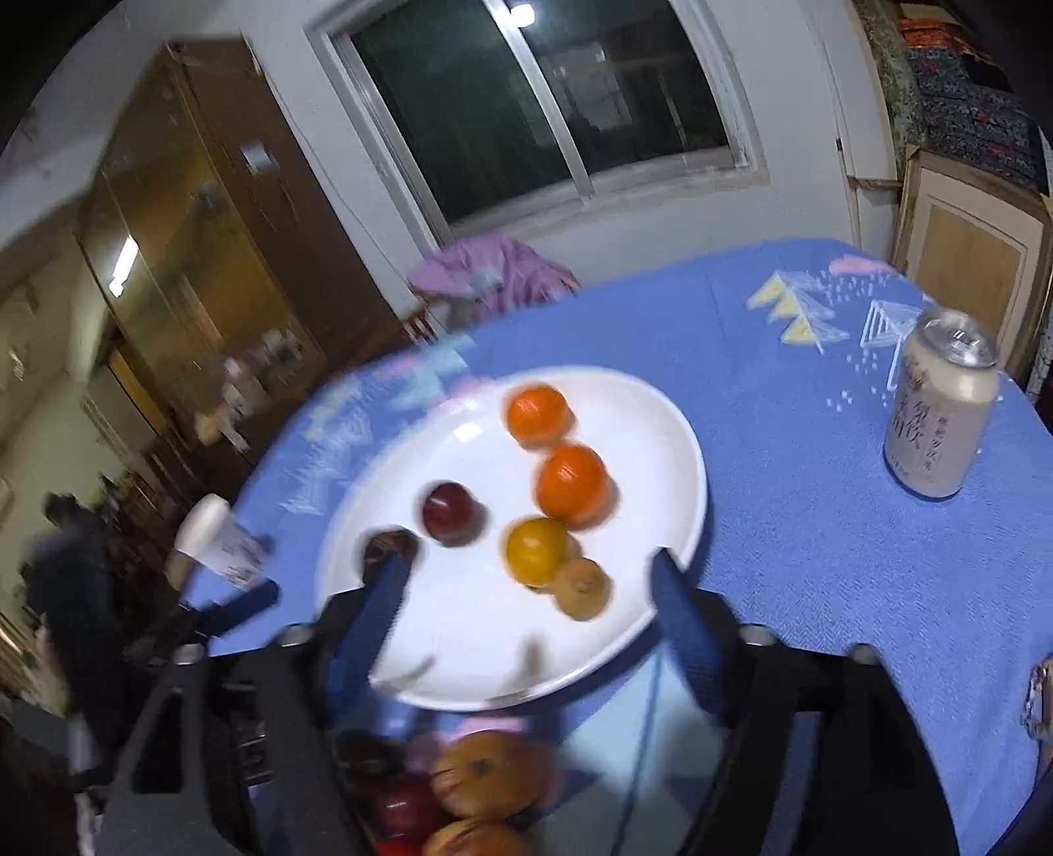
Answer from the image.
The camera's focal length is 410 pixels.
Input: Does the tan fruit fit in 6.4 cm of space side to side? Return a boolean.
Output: True
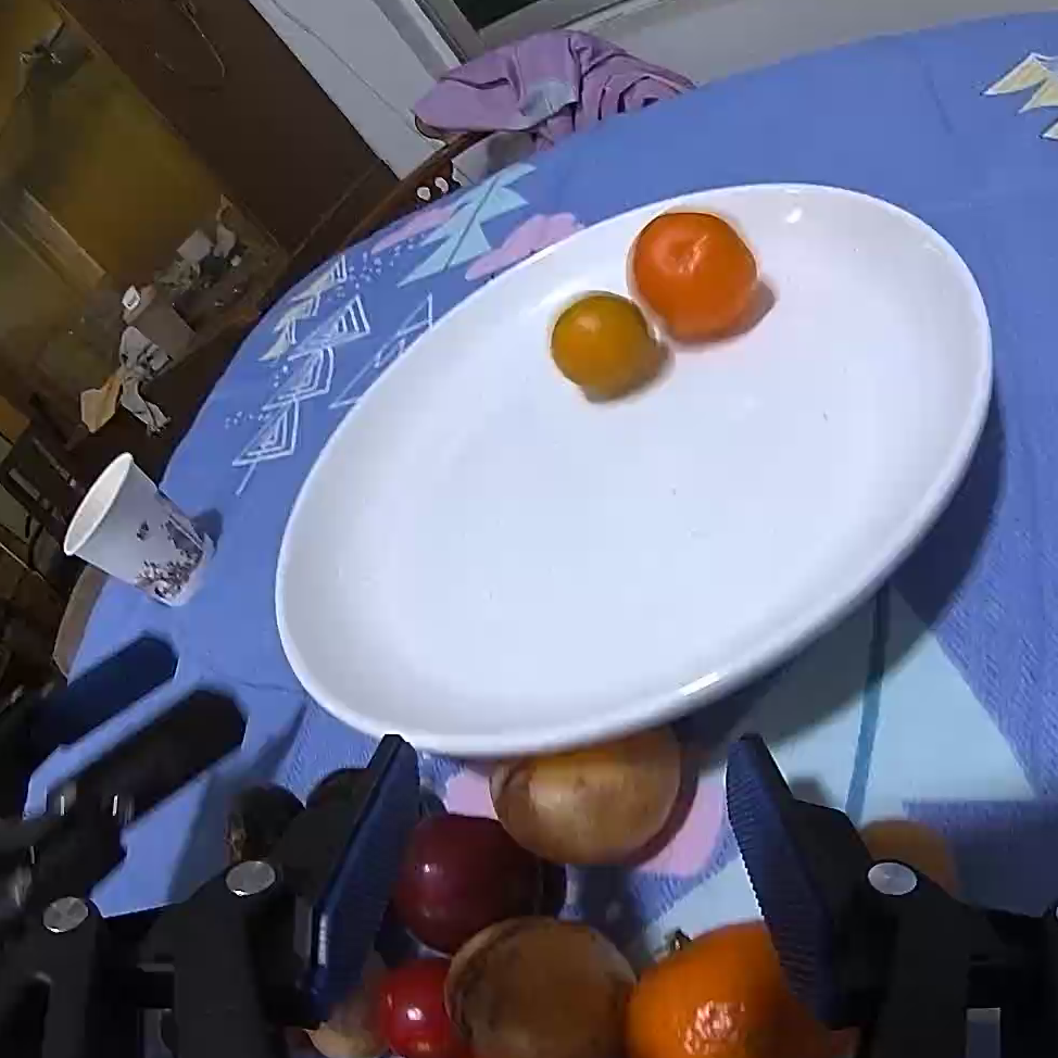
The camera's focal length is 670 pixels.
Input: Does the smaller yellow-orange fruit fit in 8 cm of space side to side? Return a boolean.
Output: True
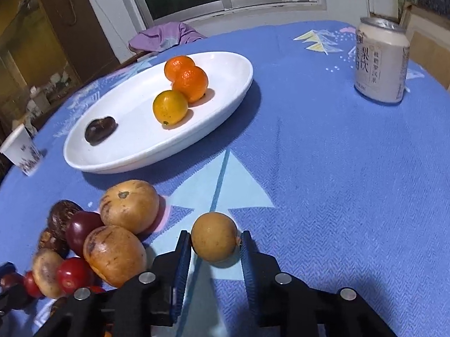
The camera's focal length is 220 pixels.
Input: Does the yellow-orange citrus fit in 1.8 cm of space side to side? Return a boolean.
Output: False
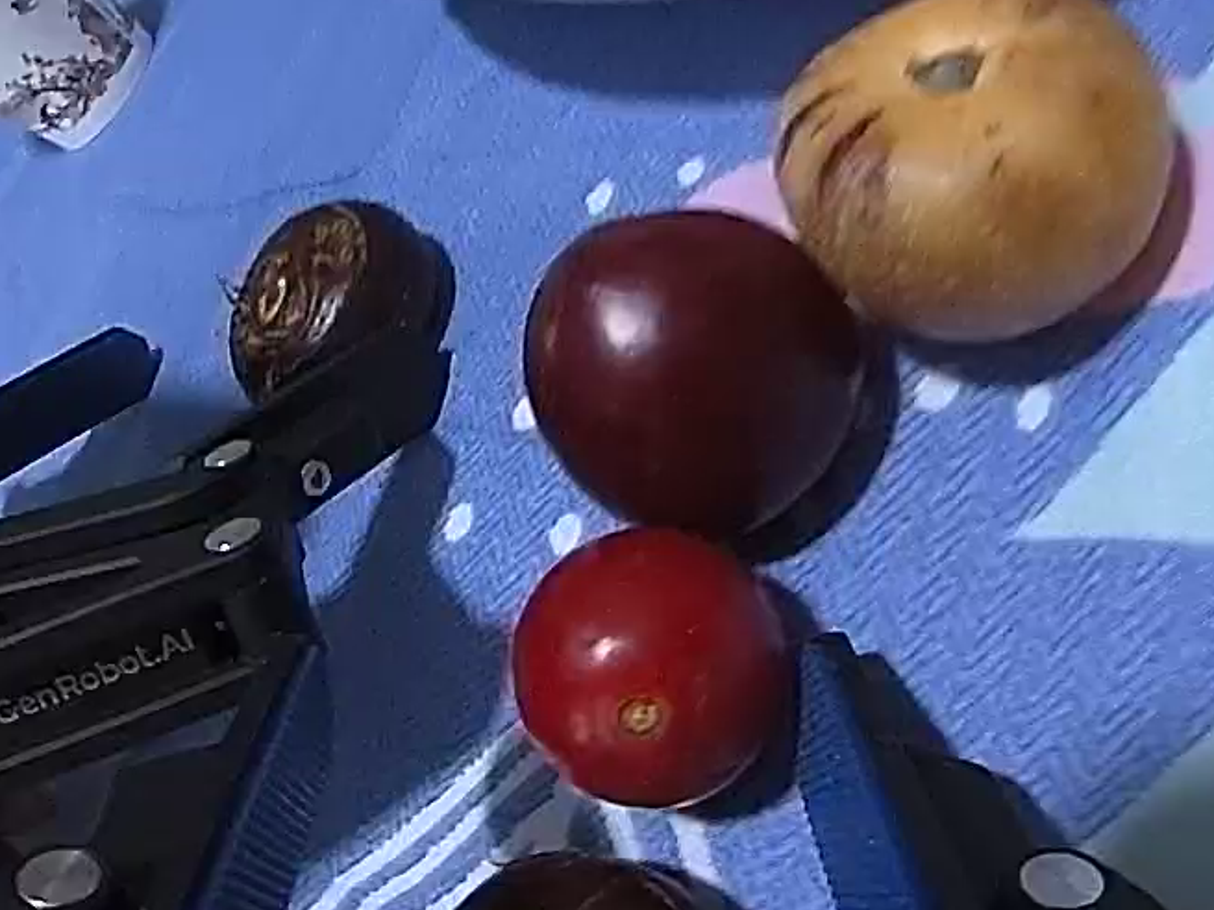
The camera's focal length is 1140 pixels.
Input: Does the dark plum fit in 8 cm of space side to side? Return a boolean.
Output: True
